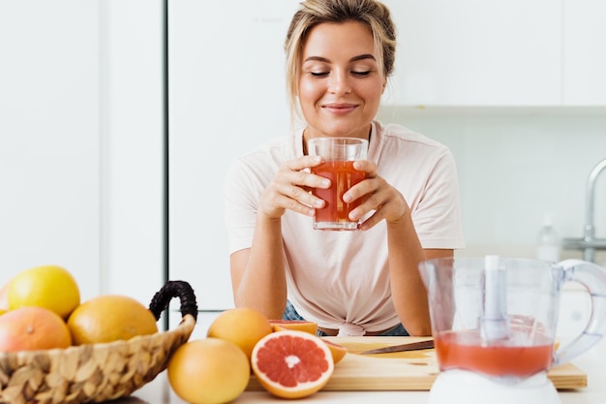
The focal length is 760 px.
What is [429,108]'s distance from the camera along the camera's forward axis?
268cm

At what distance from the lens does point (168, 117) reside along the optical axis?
2508mm

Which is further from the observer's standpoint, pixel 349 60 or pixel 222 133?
pixel 222 133

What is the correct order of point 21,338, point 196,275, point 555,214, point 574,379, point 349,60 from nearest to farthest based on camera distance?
point 21,338 < point 574,379 < point 349,60 < point 196,275 < point 555,214

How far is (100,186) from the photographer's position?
8.25 feet

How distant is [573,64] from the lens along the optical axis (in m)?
2.63

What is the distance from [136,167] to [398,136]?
3.30 ft

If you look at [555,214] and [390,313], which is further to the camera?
[555,214]

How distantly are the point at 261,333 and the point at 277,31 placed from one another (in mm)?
1681

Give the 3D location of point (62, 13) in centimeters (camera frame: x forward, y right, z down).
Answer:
(254, -80, -63)

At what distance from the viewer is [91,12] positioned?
2.50m

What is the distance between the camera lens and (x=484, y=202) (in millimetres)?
3029

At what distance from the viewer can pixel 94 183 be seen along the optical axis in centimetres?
251

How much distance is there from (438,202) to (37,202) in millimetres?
1404

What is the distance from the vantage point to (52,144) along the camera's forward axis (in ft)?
8.31

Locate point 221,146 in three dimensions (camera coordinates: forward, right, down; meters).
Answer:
(2.48, -0.27, -0.18)

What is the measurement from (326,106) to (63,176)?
1.22 m

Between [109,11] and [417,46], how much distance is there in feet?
3.39

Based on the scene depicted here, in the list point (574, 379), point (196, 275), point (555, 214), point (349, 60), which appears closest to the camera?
point (574, 379)

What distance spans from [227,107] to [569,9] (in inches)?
48.1

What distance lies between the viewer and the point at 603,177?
3.04 m

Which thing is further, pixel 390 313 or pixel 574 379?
pixel 390 313

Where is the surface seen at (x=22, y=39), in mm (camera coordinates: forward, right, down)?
(2496, -916, -532)
